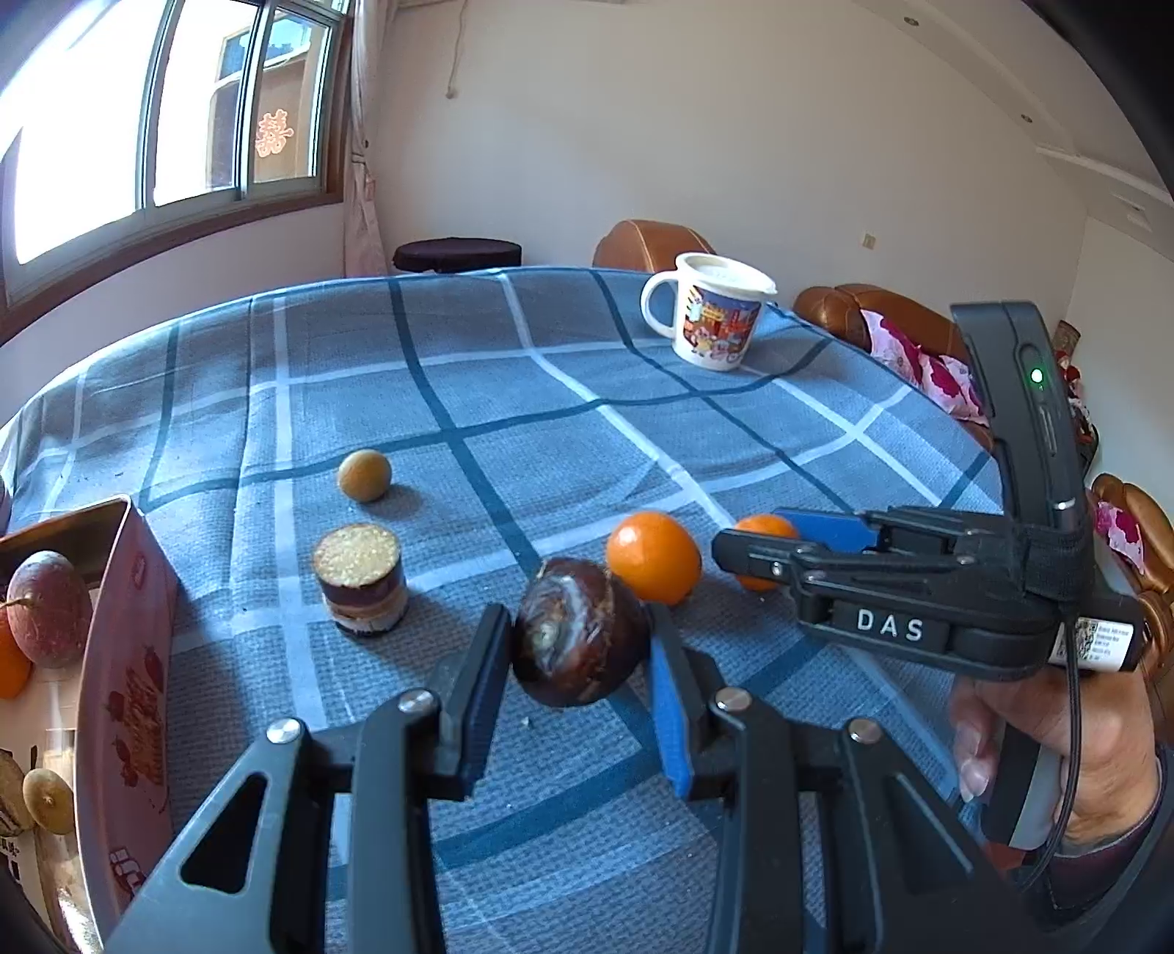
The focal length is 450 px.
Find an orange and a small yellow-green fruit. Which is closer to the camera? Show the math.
Orange: at (654, 555), depth: about 17.1 cm
Small yellow-green fruit: at (365, 475), depth: about 20.2 cm
Comparison: 17.1 < 20.2
Closer to the camera: orange
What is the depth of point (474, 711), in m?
0.077
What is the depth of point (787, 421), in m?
0.348
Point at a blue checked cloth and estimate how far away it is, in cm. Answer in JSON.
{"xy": [523, 402], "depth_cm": 30.2}
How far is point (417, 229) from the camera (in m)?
2.015
